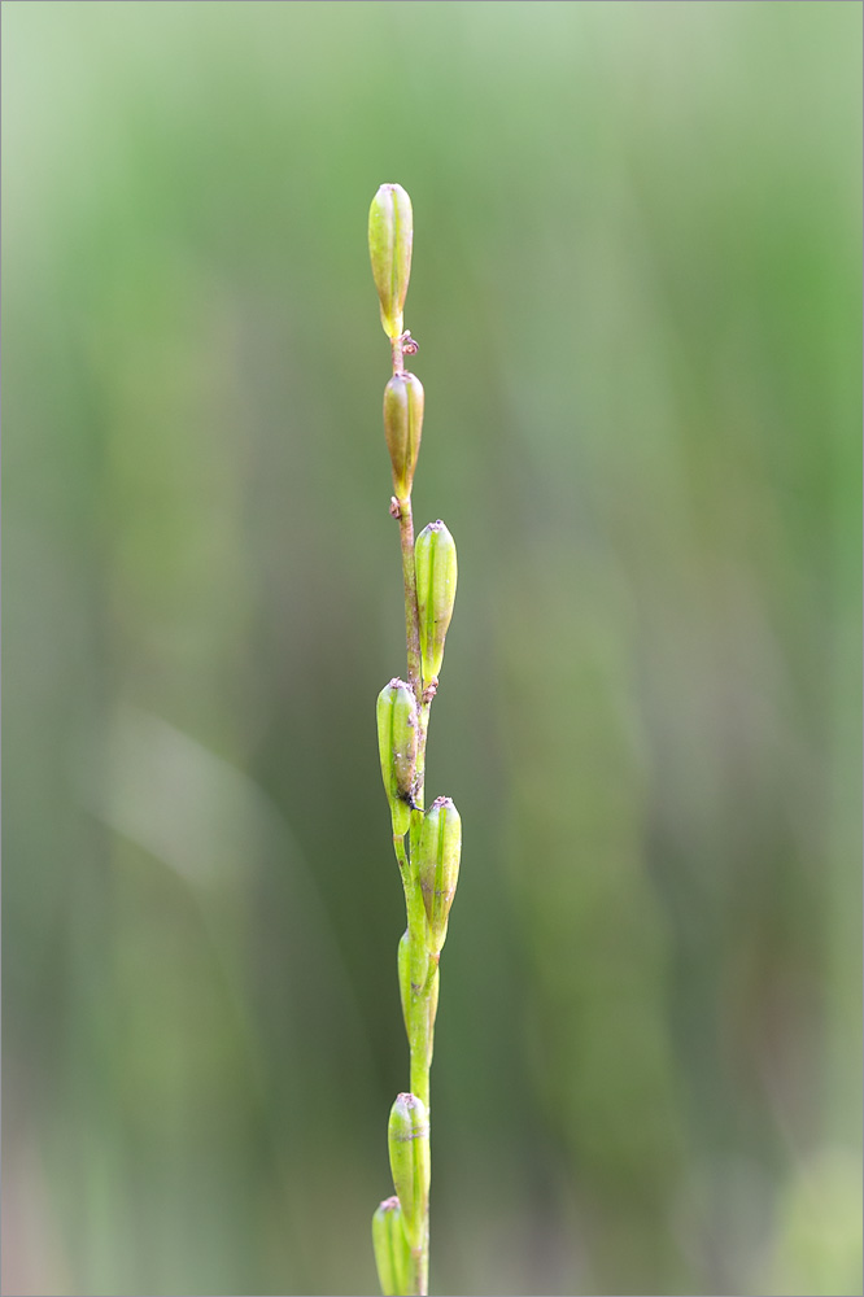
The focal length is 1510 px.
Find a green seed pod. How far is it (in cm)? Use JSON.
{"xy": [435, 593], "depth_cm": 10.9}
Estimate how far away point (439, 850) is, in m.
0.109
